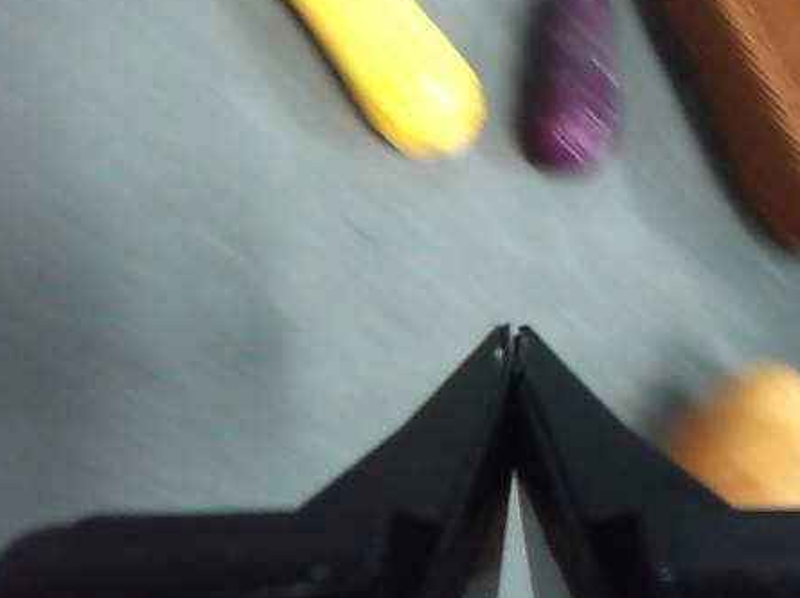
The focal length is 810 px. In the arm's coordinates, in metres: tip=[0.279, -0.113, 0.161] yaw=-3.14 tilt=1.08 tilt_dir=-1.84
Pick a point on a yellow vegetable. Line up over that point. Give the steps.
Yellow vegetable: pixel (412, 85)
Going straight down, the gripper lands at: (282, 561)
Gap right in the image ~ 0.010 m
Gap up in the image ~ 0.159 m
Image right, in the arm's axes = (cos(yaw), sin(yaw)) = (cos(-3.14), sin(-3.14)) = (-1.000, -0.002)
Image up, in the arm's axes = (-sin(yaw), cos(yaw)) = (0.002, -1.000)
Move = gap right * image right + gap up * image up = 0.010 * (-1.000, -0.002) + 0.159 * (0.002, -1.000) = (-0.010, -0.159) m
Goal = tip + move = (0.279, -0.113) + (-0.010, -0.159) = (0.269, -0.272) m
Length of the move = sqrt((-0.010)**2 + (-0.159)**2) = 0.159 m
Lined up before moving (within 0.02 m)? 0.159 >= 0.02, so no
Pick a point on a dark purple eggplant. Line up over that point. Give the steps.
Dark purple eggplant: pixel (572, 108)
Going straight down, the gripper lands at: (282, 561)
Gap right in the image ~ 0.083 m
Gap up in the image ~ 0.180 m
Image right, in the arm's axes = (cos(yaw), sin(yaw)) = (cos(-3.14), sin(-3.14)) = (-1.000, -0.002)
Image up, in the arm's axes = (-sin(yaw), cos(yaw)) = (0.002, -1.000)
Move = gap right * image right + gap up * image up = 0.083 * (-1.000, -0.002) + 0.180 * (0.002, -1.000) = (-0.083, -0.180) m
Goal = tip + move = (0.279, -0.113) + (-0.083, -0.180) = (0.196, -0.293) m
Length of the move = sqrt((-0.083)**2 + (-0.180)**2) = 0.198 m
Lined up before moving (within 0.02 m)? 0.198 >= 0.02, so no
